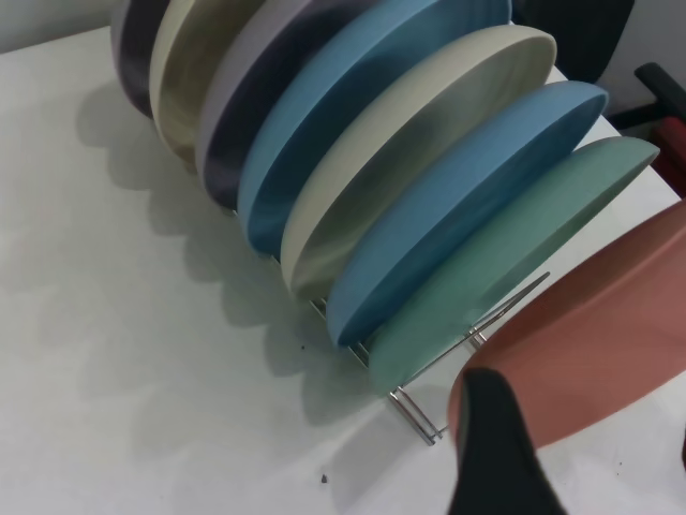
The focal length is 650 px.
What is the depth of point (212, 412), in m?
0.364
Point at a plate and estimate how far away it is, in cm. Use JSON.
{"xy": [329, 233], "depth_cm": 40.1}
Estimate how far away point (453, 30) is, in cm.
36.0
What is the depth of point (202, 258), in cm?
40.7
